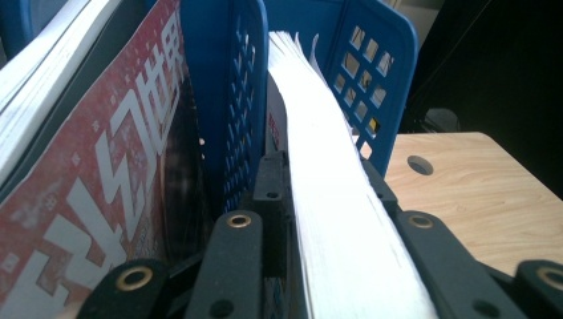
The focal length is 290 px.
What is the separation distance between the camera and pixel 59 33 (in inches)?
3.98

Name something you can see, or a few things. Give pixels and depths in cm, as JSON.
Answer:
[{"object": "white-edged magazine", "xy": [332, 200], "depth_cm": 7.8}, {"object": "blue lattice divider", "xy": [238, 113], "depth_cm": 19.0}]

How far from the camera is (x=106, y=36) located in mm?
107

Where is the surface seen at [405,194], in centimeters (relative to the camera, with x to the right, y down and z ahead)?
(19.7, 5.6, 45.8)

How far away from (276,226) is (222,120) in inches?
7.01

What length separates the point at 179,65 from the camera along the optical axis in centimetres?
17.7

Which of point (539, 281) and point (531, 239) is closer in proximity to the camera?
point (539, 281)

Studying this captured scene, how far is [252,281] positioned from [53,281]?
0.045 metres

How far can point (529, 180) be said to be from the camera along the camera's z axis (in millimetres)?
553

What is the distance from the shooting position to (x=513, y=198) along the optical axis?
0.504 metres

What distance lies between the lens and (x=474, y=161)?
1.848 ft

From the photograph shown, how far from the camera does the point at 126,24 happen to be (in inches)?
5.18

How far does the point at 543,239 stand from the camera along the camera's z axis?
17.59 inches

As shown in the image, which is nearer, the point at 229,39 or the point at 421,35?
the point at 229,39

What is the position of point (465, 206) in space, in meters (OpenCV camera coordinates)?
(0.298, 0.076, 0.465)

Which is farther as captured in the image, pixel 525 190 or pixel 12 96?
pixel 525 190

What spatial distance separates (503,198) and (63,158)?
0.620 m

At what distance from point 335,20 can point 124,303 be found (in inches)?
8.51
